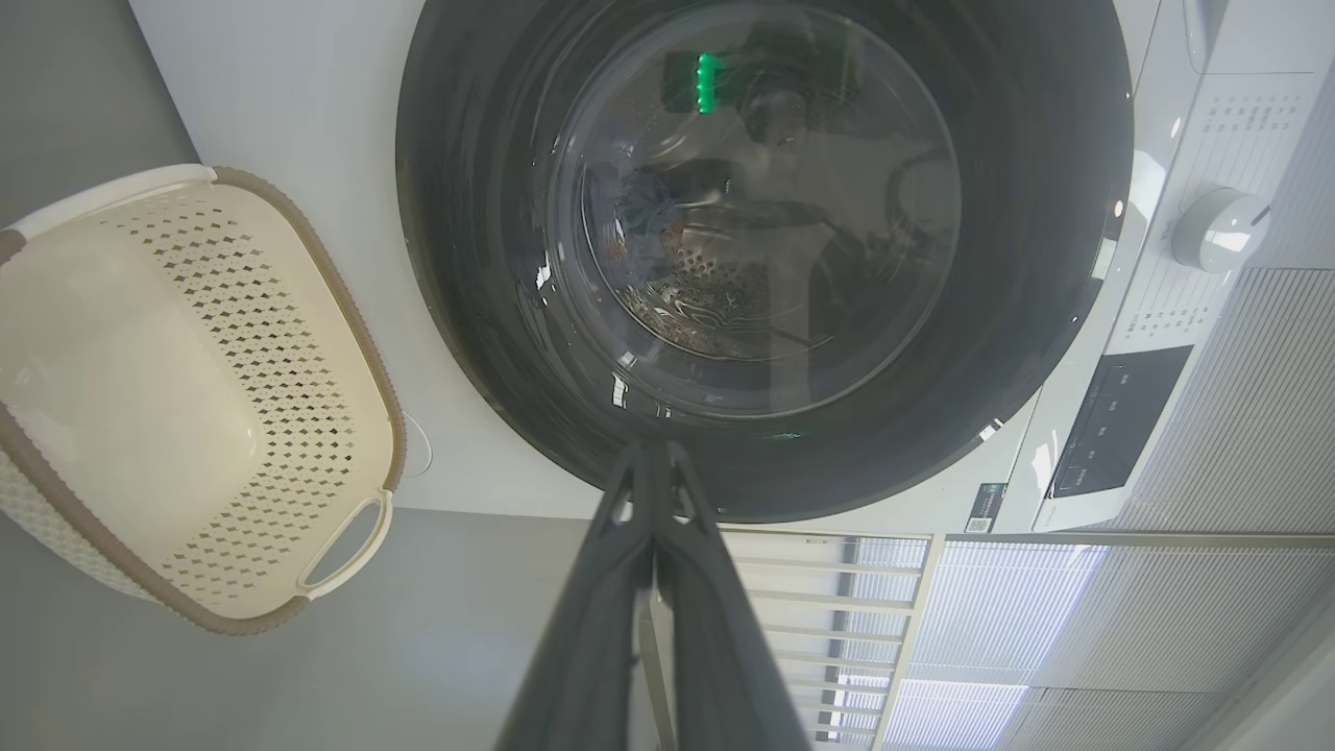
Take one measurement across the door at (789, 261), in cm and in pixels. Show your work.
True size ~ 45.9 cm
Edge pixels: (412, 261), (1092, 261)
Size in the image = 1092 - 412 = 680 px
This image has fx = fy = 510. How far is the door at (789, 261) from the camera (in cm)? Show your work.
Depth = focal length * true size / size in the image = 510 * 45.9 / 680 = 34.4 cm
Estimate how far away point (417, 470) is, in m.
0.551
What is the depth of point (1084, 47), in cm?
25.9
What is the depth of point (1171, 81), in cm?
28.5
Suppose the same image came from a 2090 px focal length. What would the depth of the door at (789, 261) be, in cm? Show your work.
Depth = focal length * true size / size in the image = 2090 * 45.9 / 680 = 141.1 cm
